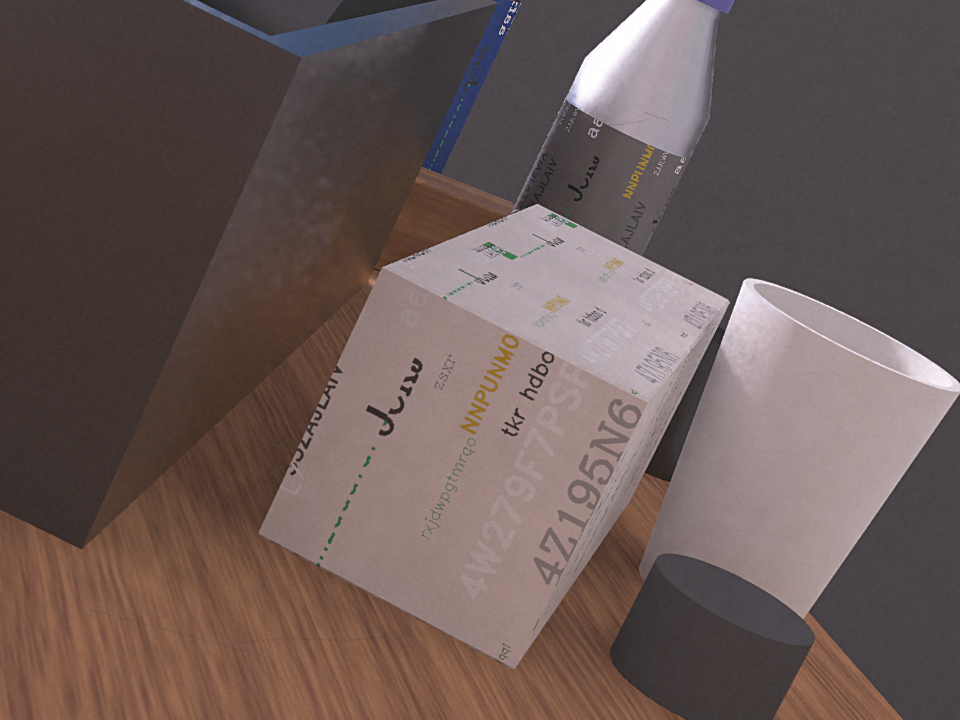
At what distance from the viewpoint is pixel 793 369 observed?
648 mm

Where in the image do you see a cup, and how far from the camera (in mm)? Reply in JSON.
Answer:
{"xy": [796, 443], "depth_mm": 651}

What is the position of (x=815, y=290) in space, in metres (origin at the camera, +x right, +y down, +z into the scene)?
(0.452, -0.094, 3.099)

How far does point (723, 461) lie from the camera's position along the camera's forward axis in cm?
66.3

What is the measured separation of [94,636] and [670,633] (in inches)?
6.81

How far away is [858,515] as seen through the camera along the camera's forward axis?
2.184 feet

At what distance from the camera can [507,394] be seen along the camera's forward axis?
0.552 metres

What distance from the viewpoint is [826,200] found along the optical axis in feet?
10.100

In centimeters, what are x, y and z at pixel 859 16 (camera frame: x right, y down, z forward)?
(50.1, -45.4, 303.6)

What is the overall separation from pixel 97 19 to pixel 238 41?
0.031 m

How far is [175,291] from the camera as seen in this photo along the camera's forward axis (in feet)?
1.629

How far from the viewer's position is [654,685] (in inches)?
23.12

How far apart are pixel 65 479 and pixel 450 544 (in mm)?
101

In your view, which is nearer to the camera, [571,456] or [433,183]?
[571,456]

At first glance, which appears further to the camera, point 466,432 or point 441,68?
point 441,68

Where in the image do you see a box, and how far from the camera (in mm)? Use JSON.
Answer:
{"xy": [492, 424], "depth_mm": 554}

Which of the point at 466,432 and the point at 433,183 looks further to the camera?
the point at 433,183

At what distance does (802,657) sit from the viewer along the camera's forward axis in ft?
1.946

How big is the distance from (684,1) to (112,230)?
0.397m
